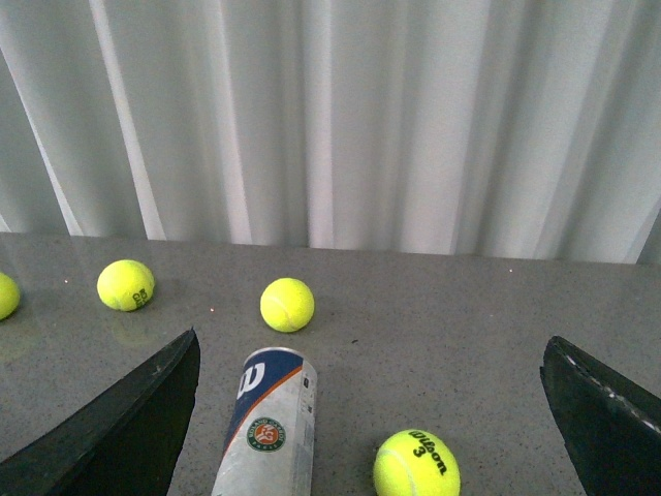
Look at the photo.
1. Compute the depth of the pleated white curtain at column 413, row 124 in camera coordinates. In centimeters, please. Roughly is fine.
62 centimeters
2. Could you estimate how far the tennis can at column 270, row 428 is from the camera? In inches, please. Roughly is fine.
13 inches
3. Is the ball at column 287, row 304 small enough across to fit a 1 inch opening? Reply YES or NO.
NO
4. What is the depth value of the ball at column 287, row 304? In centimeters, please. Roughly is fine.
50 centimeters
